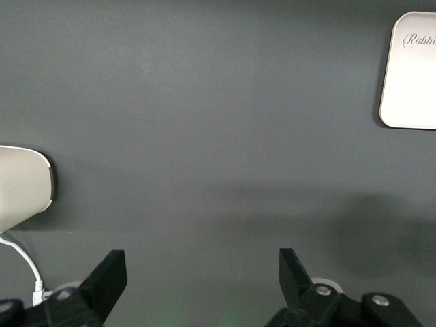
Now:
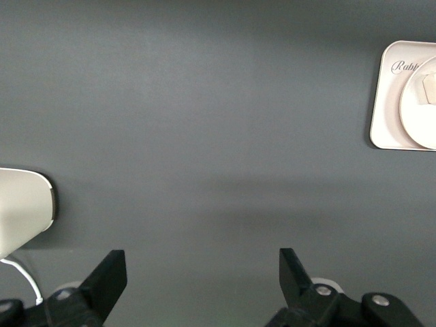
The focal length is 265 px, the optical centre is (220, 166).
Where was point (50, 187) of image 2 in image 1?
[49, 165]
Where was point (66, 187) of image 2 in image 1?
[65, 166]
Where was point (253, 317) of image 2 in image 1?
[257, 303]
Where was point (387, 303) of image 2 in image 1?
on the gripper
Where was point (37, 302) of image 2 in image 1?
[36, 287]
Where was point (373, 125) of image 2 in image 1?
[383, 101]
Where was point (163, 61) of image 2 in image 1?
[164, 35]
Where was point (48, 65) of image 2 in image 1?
[45, 39]
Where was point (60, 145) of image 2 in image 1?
[59, 123]
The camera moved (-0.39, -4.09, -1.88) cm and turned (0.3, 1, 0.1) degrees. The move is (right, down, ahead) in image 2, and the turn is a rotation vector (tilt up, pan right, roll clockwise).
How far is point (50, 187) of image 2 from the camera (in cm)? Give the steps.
Same point in image 1: (49, 165)
Lens distortion: small
With the camera's turn undone = (49, 165) rotated by (-0.3, -1, -0.1) degrees = (42, 167)
Disparity in y = 167 - 187 = -20 px
Pixels from centre = 167 - 166 = 1 px
Depth = (focal length · move down - pixels from centre · move ahead) / disparity = (265 · (-4.09) - 1 · (-1.88)) / (-20) = (-1083.85 - (-1.88)) / (-20) = -1081.97 / (-20) = 54.1 cm
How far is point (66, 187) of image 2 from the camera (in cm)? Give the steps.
Same point in image 1: (65, 166)
Lens distortion: small
With the camera's turn undone = (65, 166) rotated by (-0.3, -1, -0.1) degrees = (59, 168)
Disparity in y = 168 - 187 = -19 px
Pixels from centre = 168 - 166 = 2 px
Depth = (focal length · move down - pixels from centre · move ahead) / disparity = (265 · (-4.09) - 2 · (-1.88)) / (-19) = (-1083.85 - (-3.76)) / (-19) = -1080.09 / (-19) = 56.8 cm
